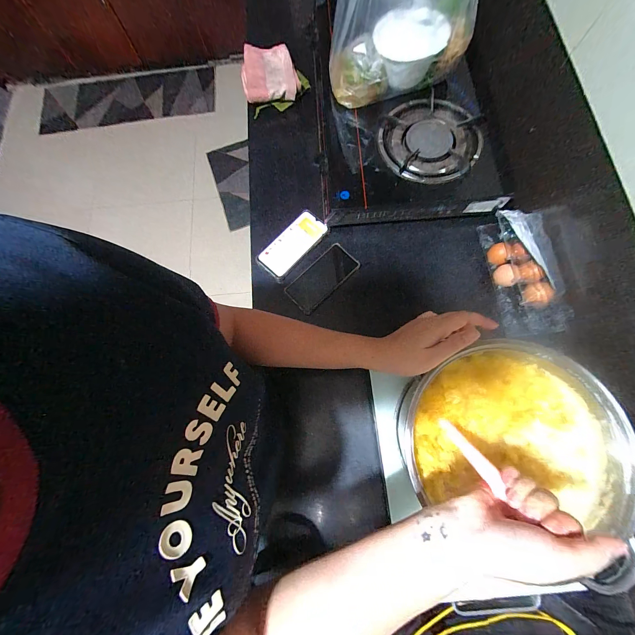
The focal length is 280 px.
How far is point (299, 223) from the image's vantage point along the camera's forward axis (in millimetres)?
627

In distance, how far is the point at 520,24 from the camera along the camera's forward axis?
50.4 centimetres

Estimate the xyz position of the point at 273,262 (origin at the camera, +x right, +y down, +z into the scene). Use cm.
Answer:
(-9.7, -12.2, 60.7)

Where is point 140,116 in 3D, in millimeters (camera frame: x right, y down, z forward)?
(-1226, -1391, 1917)

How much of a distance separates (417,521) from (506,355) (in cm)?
25.0

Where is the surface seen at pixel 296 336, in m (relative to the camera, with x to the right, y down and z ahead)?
(-0.030, 0.026, 0.389)

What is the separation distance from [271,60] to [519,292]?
0.826 meters

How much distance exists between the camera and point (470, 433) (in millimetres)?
363

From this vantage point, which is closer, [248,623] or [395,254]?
[248,623]

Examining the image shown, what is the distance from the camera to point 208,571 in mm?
198

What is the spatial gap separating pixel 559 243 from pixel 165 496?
2.451ft

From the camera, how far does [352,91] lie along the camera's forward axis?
1.896ft

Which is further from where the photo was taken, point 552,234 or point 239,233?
point 239,233

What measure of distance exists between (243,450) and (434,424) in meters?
0.243

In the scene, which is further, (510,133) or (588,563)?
(510,133)

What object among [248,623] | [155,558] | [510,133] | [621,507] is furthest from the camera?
[510,133]

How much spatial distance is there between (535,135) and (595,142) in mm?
108

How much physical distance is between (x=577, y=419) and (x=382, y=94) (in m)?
0.672

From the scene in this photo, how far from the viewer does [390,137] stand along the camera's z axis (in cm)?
57.3

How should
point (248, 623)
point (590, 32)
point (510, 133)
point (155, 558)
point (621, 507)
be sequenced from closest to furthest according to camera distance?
point (155, 558), point (248, 623), point (621, 507), point (590, 32), point (510, 133)

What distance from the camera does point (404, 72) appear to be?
1.755 ft

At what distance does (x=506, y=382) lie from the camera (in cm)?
37.9

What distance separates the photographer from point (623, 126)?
1.732 feet
